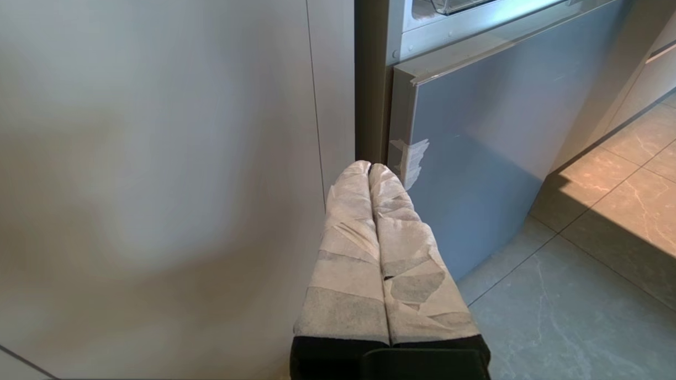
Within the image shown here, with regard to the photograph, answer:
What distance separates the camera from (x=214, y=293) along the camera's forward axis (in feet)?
1.782

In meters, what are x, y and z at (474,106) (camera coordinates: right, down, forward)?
(0.207, -0.127, 0.550)

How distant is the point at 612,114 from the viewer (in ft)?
4.333

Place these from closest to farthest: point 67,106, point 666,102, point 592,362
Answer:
1. point 67,106
2. point 592,362
3. point 666,102

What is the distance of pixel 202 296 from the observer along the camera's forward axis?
53.1cm

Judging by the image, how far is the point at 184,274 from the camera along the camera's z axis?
48.0 cm

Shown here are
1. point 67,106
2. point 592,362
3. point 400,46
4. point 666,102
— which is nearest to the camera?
point 67,106

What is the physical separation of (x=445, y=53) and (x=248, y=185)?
326 mm

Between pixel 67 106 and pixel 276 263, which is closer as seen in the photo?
pixel 67 106

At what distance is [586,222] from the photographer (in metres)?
1.238

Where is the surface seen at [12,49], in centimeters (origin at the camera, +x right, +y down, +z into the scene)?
(-23.4, -10.1, 25.8)

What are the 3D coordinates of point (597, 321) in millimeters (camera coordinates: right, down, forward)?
(721, 365, 989)

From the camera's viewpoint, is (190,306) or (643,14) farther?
(643,14)

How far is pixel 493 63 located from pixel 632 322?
0.928 metres

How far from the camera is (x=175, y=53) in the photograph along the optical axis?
32.5cm

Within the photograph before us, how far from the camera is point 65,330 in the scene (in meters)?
0.413

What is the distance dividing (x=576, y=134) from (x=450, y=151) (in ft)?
2.822

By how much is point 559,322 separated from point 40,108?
3.905 feet

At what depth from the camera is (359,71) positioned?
49.9cm

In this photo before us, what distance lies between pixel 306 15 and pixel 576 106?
29.05 inches

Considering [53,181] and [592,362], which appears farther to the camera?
[592,362]

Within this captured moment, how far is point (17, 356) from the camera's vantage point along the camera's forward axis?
0.394m

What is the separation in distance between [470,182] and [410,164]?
0.751 ft
